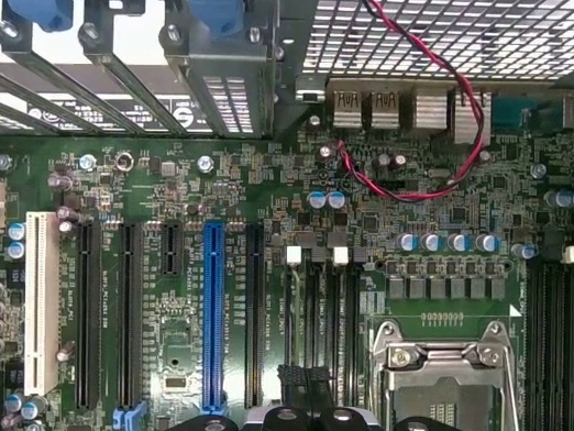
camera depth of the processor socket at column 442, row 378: 0.22 meters
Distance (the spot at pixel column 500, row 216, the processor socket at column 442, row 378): 0.09 meters
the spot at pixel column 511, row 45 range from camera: 0.15 meters
